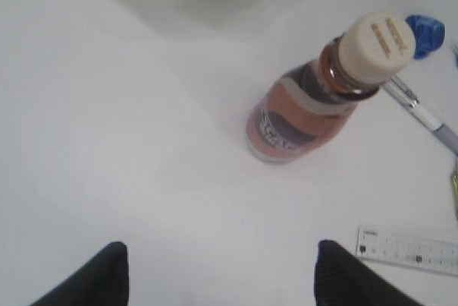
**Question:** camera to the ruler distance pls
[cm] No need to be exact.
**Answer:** Looking through the camera, the ruler is about 33 cm away.

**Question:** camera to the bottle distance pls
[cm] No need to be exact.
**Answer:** Looking through the camera, the bottle is about 22 cm away.

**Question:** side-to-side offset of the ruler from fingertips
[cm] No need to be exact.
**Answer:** The lateral shift required before the jaws line up with the ruler is 14 cm right.

